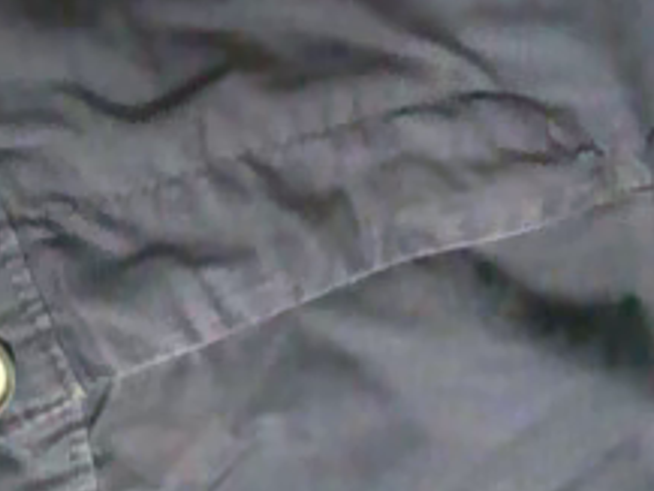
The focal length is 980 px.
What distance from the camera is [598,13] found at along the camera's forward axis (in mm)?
258

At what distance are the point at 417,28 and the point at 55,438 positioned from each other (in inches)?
4.75

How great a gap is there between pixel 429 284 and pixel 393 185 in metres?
0.032

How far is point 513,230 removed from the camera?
257 millimetres

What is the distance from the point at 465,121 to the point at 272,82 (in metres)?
0.055

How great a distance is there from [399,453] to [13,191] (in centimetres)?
12.8

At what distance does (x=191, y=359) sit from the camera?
8.48 inches

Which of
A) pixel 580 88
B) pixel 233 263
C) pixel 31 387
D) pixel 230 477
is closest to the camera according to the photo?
pixel 31 387

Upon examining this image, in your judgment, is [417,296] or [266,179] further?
[417,296]

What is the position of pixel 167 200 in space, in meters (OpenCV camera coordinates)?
(-0.033, -0.009, 0.199)

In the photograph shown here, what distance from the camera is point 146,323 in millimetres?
197

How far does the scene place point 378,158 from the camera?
0.228m

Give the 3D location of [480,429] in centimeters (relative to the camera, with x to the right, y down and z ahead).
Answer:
(4.1, 5.0, 27.2)

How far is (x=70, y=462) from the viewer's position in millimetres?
203

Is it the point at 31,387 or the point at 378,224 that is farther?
the point at 378,224

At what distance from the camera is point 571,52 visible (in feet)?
0.839

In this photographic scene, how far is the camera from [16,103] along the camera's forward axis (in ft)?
0.582

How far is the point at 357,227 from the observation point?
0.740ft

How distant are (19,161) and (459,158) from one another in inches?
4.23

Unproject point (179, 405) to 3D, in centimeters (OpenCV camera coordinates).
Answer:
(-3.4, 3.6, 21.7)

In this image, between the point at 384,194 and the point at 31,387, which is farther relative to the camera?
the point at 384,194

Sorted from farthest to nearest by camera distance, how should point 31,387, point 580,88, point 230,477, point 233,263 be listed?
point 580,88, point 230,477, point 233,263, point 31,387

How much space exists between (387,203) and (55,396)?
0.287 ft
